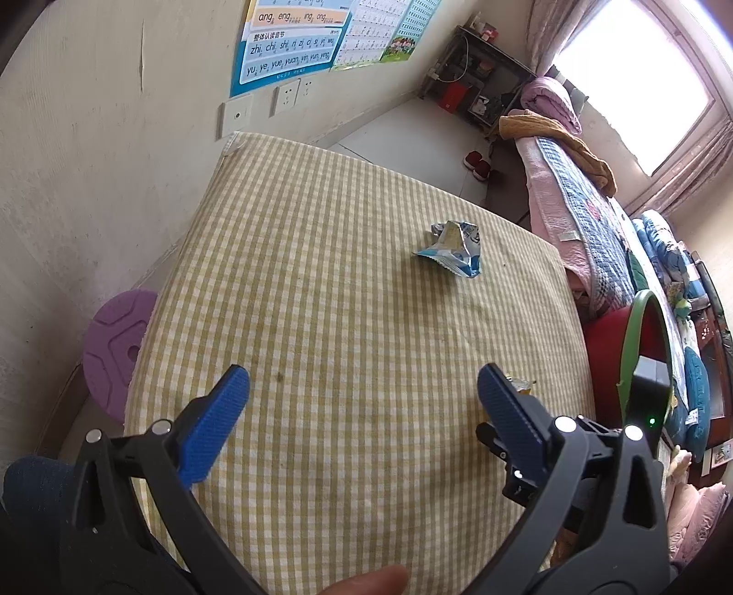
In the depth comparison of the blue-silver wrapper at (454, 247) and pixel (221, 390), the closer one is pixel (221, 390).
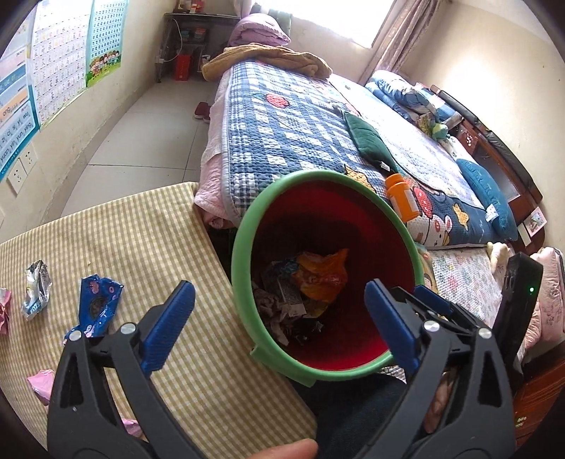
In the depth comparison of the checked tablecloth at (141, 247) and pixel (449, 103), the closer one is the checked tablecloth at (141, 247).
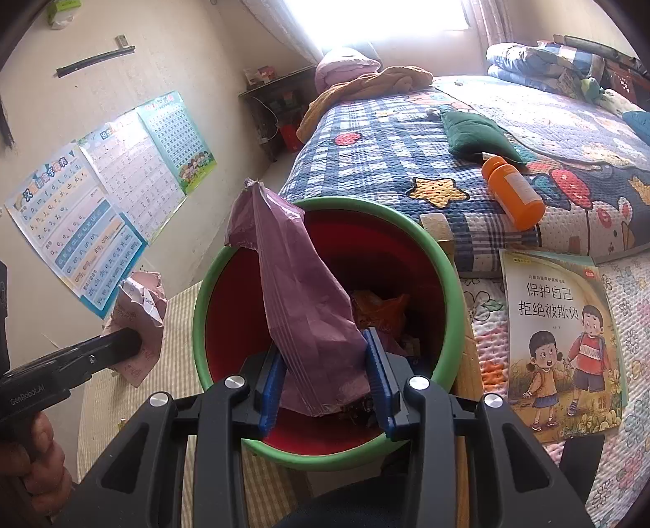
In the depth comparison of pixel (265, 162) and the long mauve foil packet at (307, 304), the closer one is the long mauve foil packet at (307, 304).
